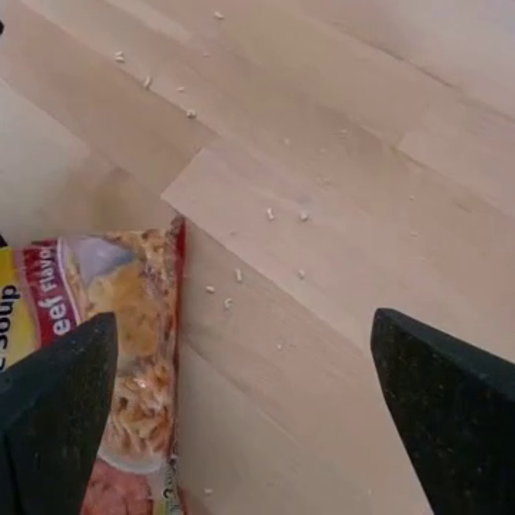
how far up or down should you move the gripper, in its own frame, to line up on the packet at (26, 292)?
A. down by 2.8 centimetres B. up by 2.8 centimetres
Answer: A
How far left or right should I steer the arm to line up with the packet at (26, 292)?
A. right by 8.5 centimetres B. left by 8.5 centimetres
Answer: B
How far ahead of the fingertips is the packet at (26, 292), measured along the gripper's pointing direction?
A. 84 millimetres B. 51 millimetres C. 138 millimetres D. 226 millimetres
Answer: A
